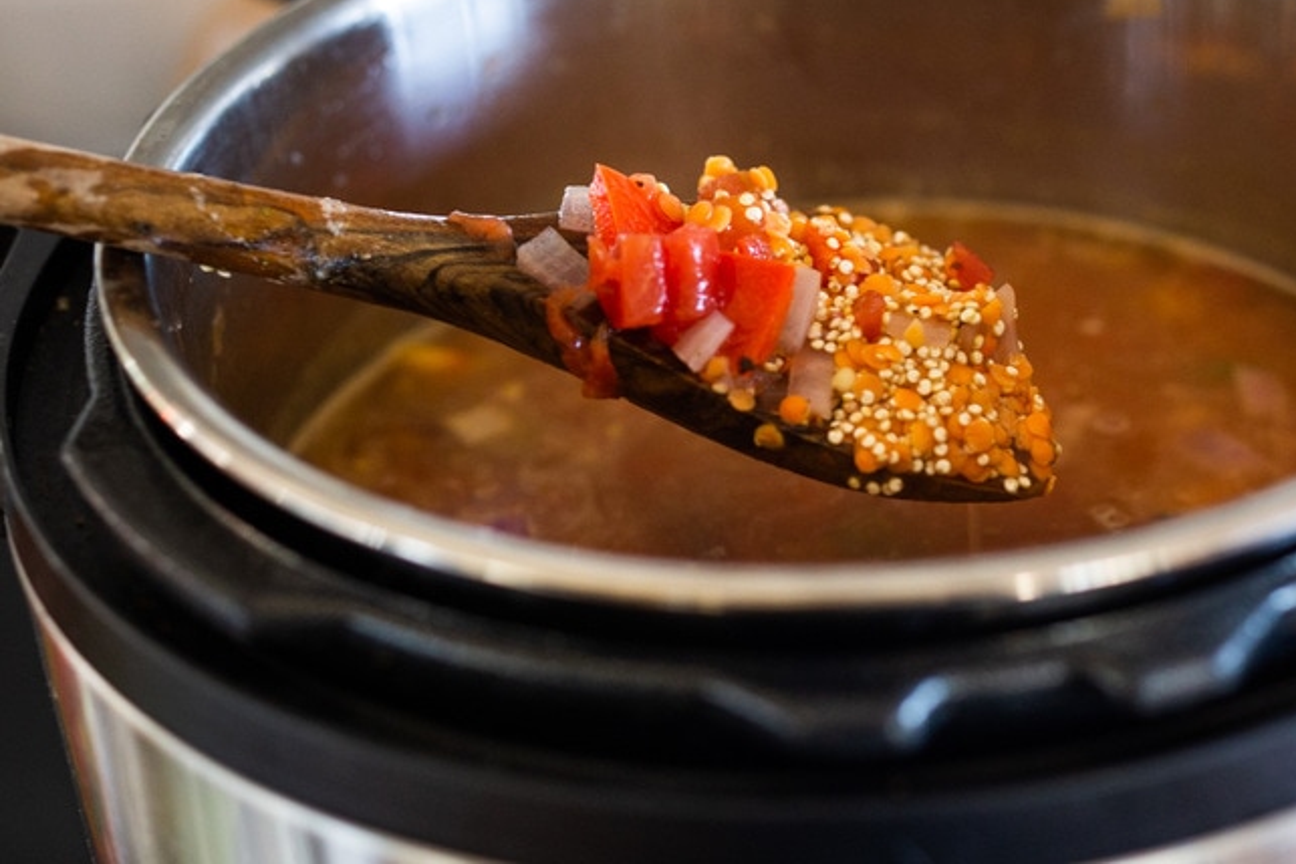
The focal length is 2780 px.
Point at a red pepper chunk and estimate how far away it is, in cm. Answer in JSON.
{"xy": [756, 305], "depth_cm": 37.7}
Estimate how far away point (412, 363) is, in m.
0.473
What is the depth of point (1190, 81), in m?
0.467
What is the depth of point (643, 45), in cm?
46.9
